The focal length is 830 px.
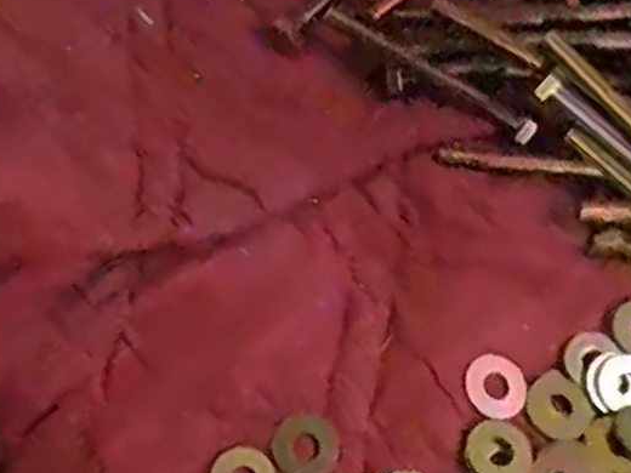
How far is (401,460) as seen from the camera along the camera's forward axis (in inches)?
12.42

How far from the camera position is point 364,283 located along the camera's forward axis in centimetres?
34.0

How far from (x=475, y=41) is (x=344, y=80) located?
63 mm

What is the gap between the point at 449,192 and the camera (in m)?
0.36

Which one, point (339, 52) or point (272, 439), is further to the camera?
point (339, 52)

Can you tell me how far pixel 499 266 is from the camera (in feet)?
1.16

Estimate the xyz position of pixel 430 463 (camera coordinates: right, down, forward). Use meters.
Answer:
(0.042, 0.085, 0.316)

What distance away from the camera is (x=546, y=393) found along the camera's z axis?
334mm

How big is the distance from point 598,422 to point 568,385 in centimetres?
1.7

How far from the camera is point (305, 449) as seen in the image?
12.38 inches

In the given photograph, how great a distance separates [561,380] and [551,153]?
0.10 meters

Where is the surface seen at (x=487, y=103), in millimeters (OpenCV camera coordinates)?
(75, -59, 374)

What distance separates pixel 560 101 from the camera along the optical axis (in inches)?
14.00

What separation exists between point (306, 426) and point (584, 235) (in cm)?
14.4

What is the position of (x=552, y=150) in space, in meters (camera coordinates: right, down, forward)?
(0.101, -0.037, 0.366)

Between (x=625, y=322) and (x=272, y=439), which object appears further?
(x=625, y=322)

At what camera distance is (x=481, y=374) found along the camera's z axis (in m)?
0.33

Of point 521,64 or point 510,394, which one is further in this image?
point 521,64

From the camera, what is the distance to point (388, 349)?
1.087 feet

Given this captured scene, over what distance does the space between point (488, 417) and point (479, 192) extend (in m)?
0.10

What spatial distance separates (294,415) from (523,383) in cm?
9.2
